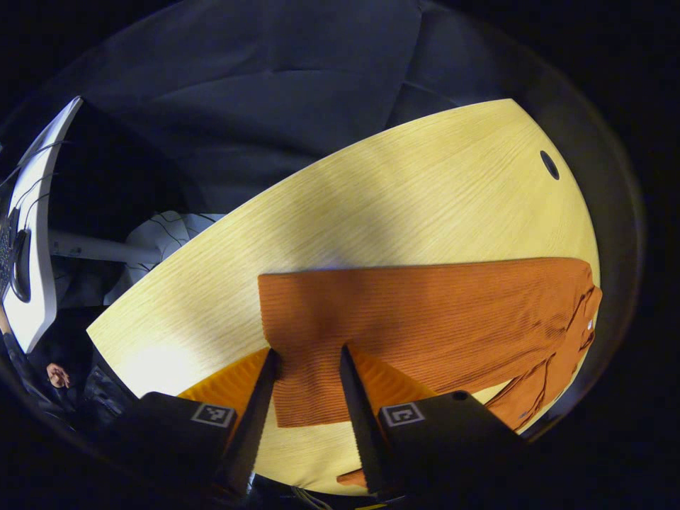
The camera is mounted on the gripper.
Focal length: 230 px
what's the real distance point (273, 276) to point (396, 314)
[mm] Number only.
79

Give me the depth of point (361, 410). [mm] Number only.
72

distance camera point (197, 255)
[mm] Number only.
122

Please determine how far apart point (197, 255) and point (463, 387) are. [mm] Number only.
224

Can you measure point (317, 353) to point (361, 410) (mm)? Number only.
58

